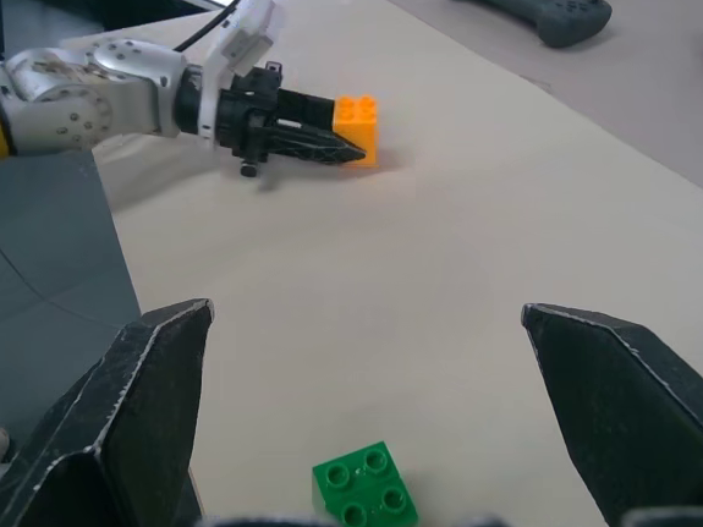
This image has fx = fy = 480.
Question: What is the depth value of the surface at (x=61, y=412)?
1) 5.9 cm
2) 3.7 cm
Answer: 1)

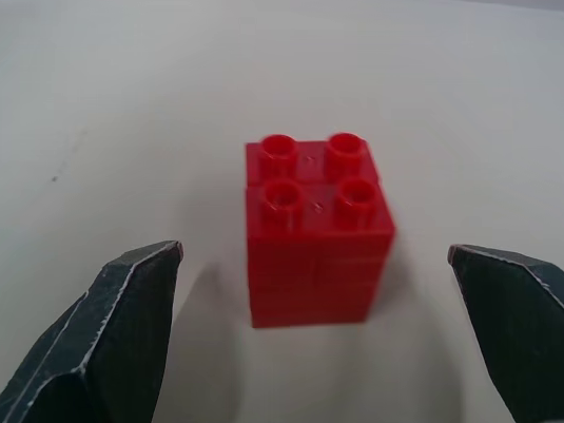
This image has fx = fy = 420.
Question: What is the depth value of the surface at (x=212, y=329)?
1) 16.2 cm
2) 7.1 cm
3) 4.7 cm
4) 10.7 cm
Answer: 4)

